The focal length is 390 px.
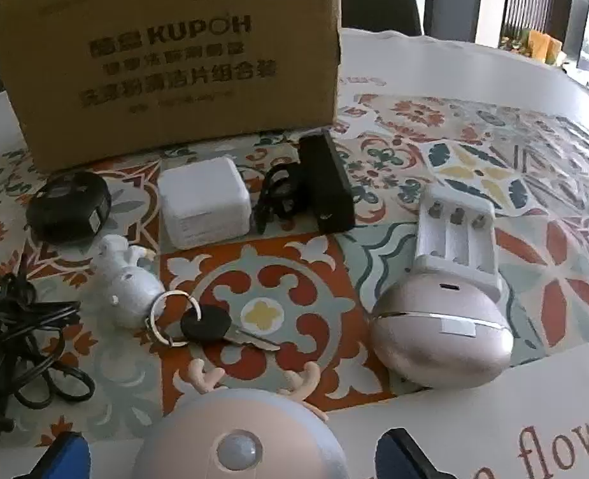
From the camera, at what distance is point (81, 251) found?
20.2 centimetres

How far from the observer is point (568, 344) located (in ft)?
0.556

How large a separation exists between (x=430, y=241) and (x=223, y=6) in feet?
0.606

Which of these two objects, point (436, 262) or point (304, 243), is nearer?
point (436, 262)

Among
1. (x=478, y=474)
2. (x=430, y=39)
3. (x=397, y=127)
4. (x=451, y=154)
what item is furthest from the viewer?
(x=430, y=39)

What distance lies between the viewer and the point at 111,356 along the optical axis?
0.154m

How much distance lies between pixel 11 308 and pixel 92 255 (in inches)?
2.46

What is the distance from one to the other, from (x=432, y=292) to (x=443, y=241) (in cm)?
6.4

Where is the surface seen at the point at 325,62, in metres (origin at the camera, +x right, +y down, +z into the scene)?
(0.025, -0.126, 0.257)

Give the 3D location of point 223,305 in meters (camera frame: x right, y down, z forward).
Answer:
(-0.032, 0.030, 0.177)

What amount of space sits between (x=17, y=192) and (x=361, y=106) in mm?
302

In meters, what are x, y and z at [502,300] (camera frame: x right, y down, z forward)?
(0.112, 0.026, 0.188)

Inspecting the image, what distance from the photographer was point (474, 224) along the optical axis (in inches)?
8.54

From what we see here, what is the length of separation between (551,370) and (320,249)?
136 millimetres

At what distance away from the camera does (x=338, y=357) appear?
0.160 metres

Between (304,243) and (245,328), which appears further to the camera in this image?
(304,243)

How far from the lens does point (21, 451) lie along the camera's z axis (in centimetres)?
11.6

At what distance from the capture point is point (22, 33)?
181 millimetres

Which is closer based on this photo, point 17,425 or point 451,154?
point 17,425

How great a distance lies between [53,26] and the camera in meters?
0.187

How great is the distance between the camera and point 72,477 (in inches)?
3.03

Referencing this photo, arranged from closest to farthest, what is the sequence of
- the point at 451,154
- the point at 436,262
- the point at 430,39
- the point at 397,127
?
the point at 436,262 < the point at 451,154 < the point at 397,127 < the point at 430,39

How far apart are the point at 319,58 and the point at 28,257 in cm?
23.0
